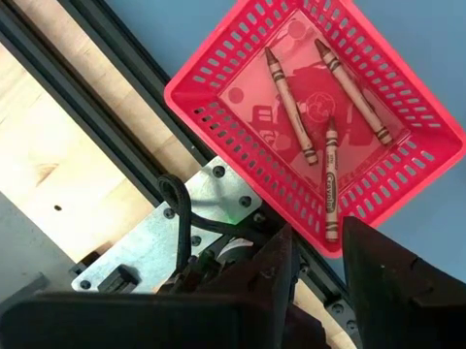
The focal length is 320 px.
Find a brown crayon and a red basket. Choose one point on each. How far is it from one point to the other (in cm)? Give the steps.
Brown crayon: at (329, 58), depth ≈ 22.1 cm
Red basket: at (221, 95), depth ≈ 23.6 cm
Gap across the image ≈ 8.2 cm
Depth gap = 23.6 - 22.1 = 1.5 cm
Distance = sqrt(gap across the image^2 + depth gap^2) = sqrt(8.2^2 + 1.5^2) = 8.3 cm
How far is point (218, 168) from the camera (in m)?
0.231
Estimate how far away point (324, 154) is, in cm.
24.2
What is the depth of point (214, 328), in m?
0.037
